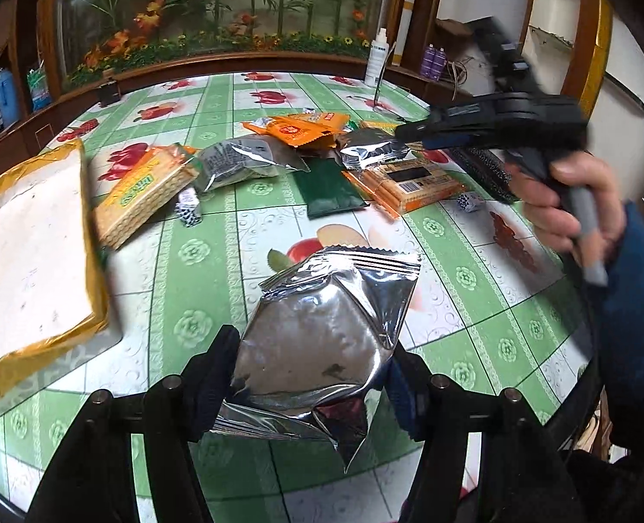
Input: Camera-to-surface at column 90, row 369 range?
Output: 0.103 m
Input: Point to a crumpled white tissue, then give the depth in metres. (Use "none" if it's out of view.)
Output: none
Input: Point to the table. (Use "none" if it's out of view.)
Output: column 189, row 253
